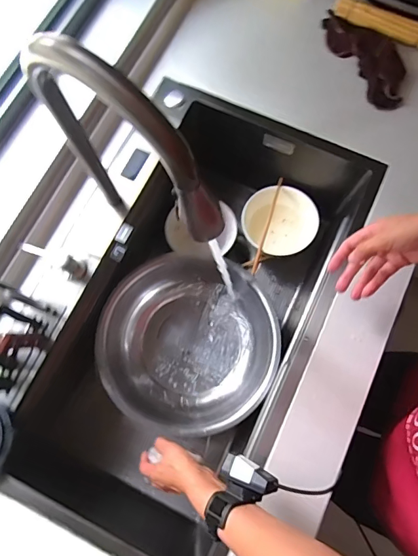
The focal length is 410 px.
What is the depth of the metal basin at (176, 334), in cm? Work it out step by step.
Edges: (93, 346), (281, 346)
Real size: about 37.0 cm
Apparent size = 281 - 93 = 188 px
Depth = focal length * real size / apparent size = 410 * 37.0 / 188 = 80.7 cm
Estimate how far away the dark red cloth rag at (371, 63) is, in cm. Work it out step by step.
Edges: (330, 9), (401, 105)
Real size: about 22.0 cm
Apparent size = sqrt((401 - 330)^2 + (105 - 9)^2) = 119 px
Depth = focal length * real size / apparent size = 410 * 22.0 / 119 = 75.8 cm
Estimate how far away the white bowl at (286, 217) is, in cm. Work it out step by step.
Edges: (240, 221), (320, 221)
Real size: about 16.8 cm
Apparent size = 320 - 240 = 80 px
Depth = focal length * real size / apparent size = 410 * 16.8 / 80 = 86.1 cm
